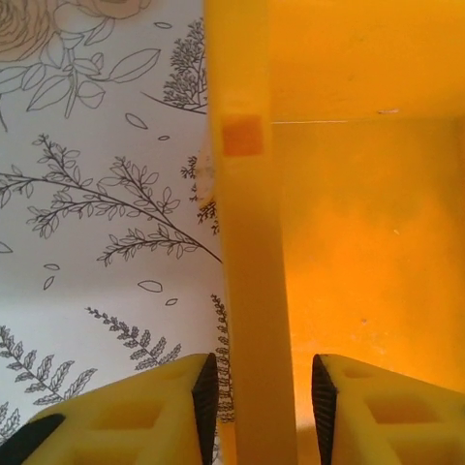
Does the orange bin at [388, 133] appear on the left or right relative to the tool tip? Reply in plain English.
Aligning the TCP with the orange bin at [388, 133] requires a shift to the right.
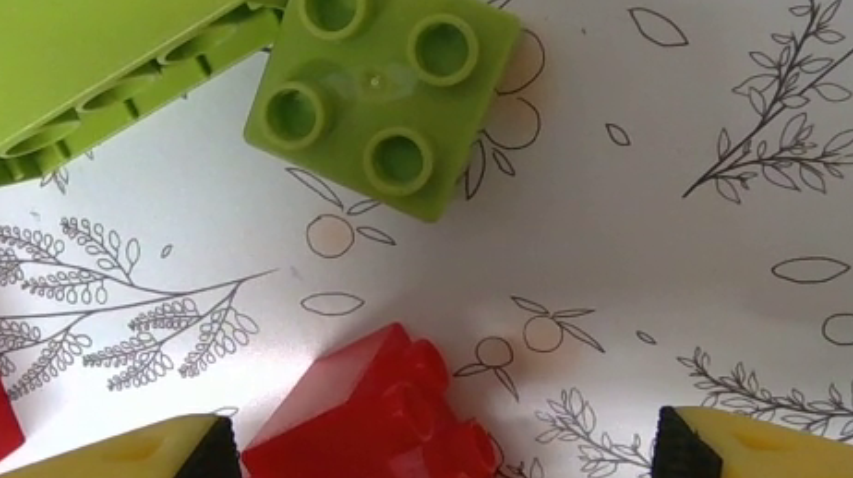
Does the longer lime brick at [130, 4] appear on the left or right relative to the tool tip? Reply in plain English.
Aligning the TCP with the longer lime brick at [130, 4] requires a shift to the left.
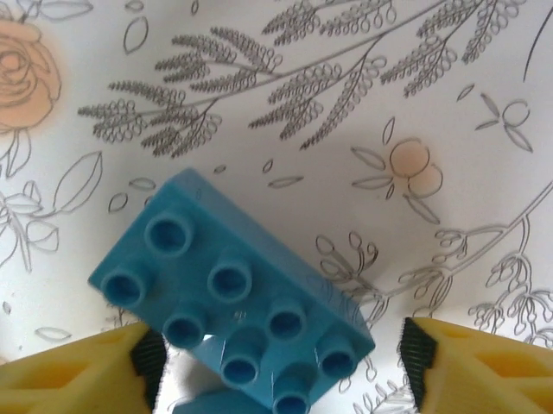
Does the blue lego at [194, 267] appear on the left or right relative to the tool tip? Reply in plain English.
Aligning the TCP with the blue lego at [194, 267] requires a shift to the left.
